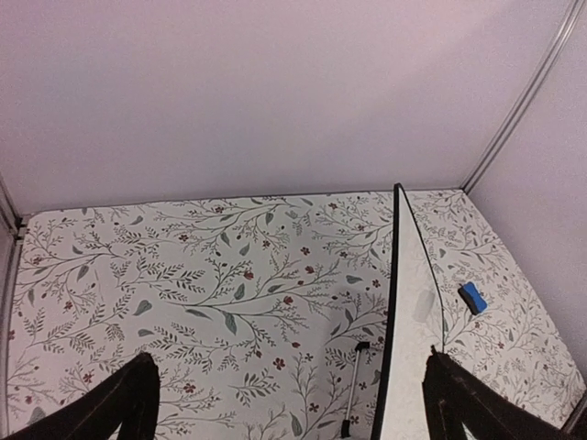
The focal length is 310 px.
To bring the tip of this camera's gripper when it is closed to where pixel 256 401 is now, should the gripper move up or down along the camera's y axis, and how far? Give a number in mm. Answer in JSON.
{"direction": "down", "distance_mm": 189}

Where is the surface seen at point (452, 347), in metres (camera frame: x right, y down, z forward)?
(0.293, 0.239, 0.481)

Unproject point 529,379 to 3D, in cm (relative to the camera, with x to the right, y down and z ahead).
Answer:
(49.7, 33.9, 45.6)

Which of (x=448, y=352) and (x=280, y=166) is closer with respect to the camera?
(x=448, y=352)

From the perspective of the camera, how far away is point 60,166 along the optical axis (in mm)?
416

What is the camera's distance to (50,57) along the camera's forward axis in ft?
0.96

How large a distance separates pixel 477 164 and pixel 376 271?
563 millimetres

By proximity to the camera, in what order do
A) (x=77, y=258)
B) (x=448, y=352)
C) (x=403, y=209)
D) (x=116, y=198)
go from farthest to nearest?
1. (x=116, y=198)
2. (x=448, y=352)
3. (x=77, y=258)
4. (x=403, y=209)

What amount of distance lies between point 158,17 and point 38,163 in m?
0.30

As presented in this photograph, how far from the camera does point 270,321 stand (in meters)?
0.44

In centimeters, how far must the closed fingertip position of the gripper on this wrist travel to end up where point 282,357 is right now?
34.9

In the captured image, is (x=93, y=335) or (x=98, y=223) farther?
(x=98, y=223)

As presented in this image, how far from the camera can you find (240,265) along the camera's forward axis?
498mm

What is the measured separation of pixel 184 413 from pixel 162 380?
0.05 m

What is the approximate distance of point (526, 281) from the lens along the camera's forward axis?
659 mm

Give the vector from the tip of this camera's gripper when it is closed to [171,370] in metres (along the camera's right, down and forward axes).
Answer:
(-0.156, 0.151, 0.261)

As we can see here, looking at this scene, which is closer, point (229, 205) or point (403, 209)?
point (403, 209)

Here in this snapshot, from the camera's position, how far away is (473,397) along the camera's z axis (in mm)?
62

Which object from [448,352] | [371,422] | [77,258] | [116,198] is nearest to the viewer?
[371,422]

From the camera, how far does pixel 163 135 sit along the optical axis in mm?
457

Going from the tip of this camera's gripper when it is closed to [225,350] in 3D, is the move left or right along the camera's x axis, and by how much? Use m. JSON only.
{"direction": "left", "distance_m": 0.090}

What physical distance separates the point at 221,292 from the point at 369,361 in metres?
0.25

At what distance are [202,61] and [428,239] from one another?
58.2cm

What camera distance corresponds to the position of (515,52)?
0.54 metres

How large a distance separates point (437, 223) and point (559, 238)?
1.184 feet

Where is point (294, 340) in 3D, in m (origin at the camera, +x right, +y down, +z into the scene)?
(0.006, 0.182, 0.433)

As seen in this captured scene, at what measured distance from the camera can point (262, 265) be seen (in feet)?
1.67
